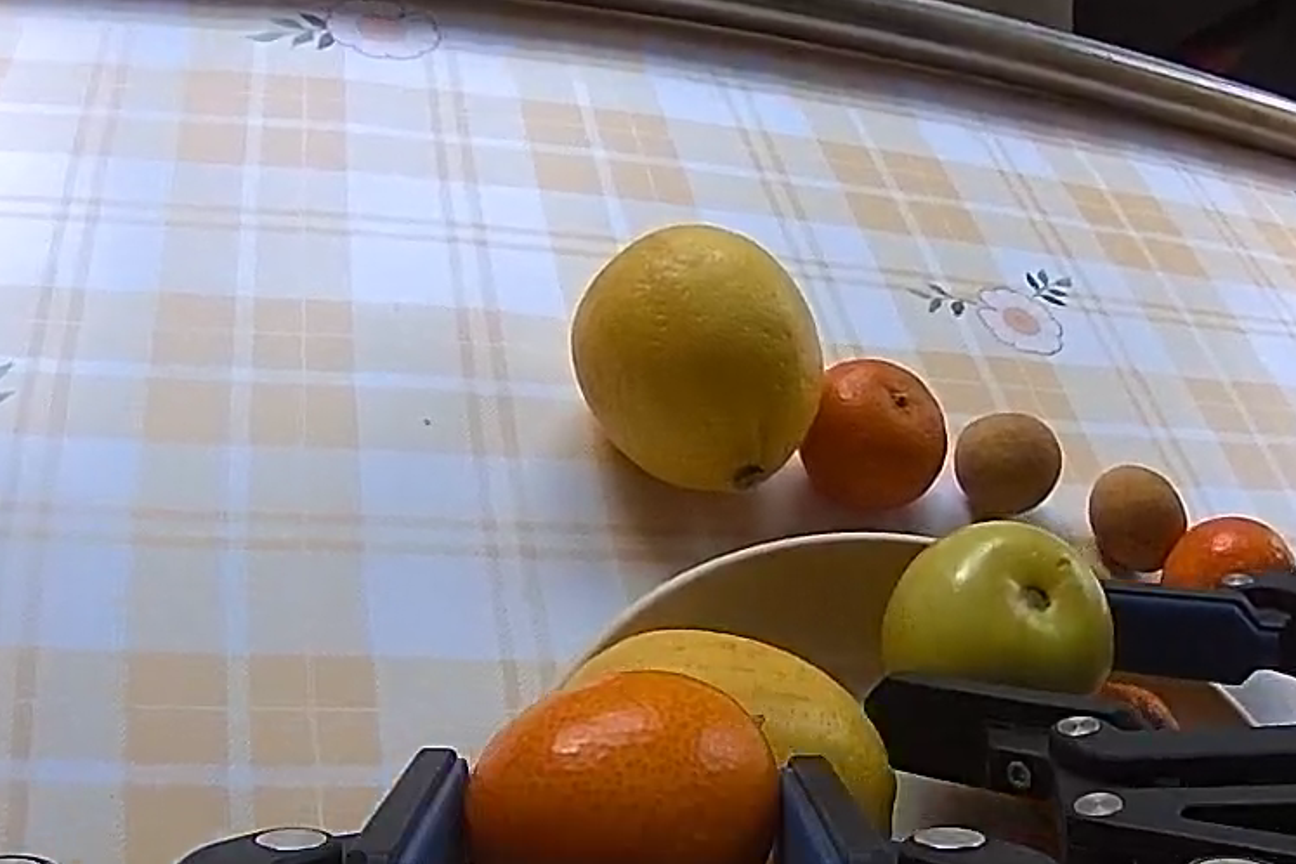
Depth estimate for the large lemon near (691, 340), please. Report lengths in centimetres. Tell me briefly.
The large lemon near (691, 340) is at a depth of 27.6 centimetres.
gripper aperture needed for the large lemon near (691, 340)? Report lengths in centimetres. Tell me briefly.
The span of the large lemon near (691, 340) from edge to edge is 5.3 centimetres.
